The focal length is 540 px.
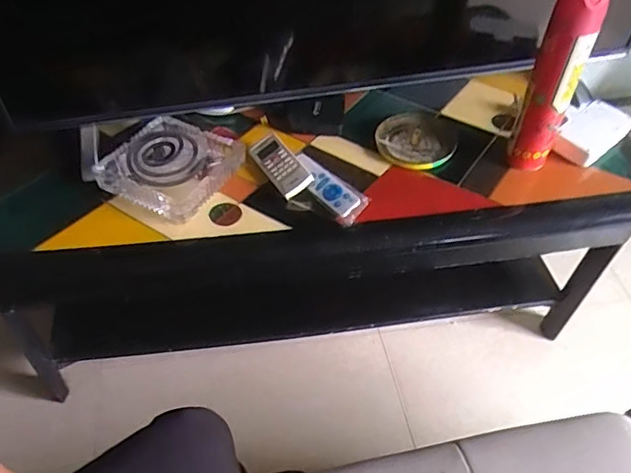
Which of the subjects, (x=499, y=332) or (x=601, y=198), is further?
(x=499, y=332)

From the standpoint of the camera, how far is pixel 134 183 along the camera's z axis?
0.83 meters

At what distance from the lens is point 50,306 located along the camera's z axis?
81.1 cm

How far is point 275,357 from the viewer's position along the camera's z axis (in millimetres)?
1145

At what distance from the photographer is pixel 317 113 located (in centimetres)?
103.5

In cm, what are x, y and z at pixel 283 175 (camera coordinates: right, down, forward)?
(-5.4, -9.9, 89.7)

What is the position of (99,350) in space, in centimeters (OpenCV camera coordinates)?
(-40.0, 21.2, 97.3)

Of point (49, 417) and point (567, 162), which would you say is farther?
point (49, 417)

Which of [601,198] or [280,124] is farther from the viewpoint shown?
[280,124]

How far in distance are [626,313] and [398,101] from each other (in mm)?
718

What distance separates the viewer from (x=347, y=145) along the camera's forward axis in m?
0.97

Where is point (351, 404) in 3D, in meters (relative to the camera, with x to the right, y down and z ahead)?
(0.077, 0.360, 1.136)

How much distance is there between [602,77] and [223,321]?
4.862 feet

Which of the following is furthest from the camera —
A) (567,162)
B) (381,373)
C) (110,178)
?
(381,373)

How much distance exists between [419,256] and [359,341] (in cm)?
35.2

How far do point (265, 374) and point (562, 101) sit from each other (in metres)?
0.75

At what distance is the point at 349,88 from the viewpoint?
40.95 inches

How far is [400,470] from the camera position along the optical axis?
1.807 feet

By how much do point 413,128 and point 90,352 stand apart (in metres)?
0.72

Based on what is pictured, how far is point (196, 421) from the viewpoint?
0.53 metres

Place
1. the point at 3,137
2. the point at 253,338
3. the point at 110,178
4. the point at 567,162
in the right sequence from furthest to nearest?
1. the point at 3,137
2. the point at 253,338
3. the point at 567,162
4. the point at 110,178

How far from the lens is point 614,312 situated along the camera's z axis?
1248 millimetres

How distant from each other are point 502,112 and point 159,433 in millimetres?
873
